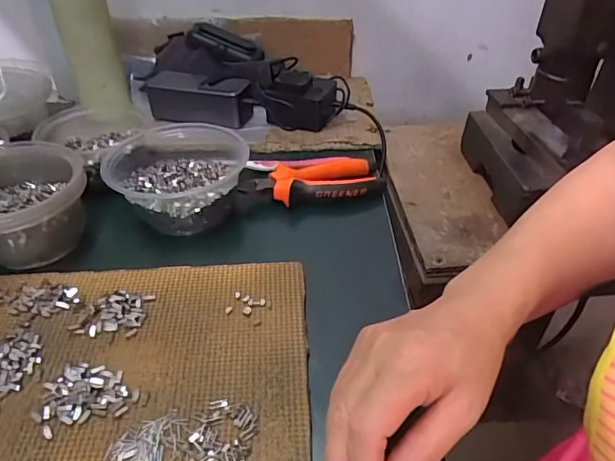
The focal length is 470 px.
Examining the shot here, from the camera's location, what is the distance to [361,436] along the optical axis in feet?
0.755

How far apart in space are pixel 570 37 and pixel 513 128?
0.129 m

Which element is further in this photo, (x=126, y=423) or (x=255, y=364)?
(x=255, y=364)

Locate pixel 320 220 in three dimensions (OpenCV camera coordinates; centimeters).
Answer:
(1.5, -1.1, 51.1)

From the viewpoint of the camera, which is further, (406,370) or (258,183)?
(258,183)

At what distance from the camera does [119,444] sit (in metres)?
0.294

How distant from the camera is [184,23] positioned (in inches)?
27.92

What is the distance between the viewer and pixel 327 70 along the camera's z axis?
2.559 feet

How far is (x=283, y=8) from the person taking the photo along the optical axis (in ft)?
2.798

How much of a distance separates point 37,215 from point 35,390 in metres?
0.140

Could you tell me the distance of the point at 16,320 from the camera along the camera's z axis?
373mm

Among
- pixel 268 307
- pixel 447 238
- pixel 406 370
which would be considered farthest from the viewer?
pixel 447 238

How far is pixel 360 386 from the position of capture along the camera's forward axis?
0.816ft

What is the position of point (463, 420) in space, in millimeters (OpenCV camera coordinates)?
(83, 101, 245)

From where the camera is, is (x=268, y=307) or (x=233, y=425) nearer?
(x=233, y=425)

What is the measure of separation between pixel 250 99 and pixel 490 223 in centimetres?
32.6

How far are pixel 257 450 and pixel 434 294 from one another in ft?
0.789

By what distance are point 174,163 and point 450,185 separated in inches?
12.38

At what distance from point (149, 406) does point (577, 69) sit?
0.456 meters

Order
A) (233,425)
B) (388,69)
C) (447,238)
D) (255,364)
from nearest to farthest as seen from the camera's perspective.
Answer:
(233,425)
(255,364)
(447,238)
(388,69)

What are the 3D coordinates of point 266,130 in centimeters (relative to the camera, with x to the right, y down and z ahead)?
(-5.1, -12.7, 60.6)

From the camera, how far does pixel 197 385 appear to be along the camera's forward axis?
1.075 ft

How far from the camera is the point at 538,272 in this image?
30.4 centimetres
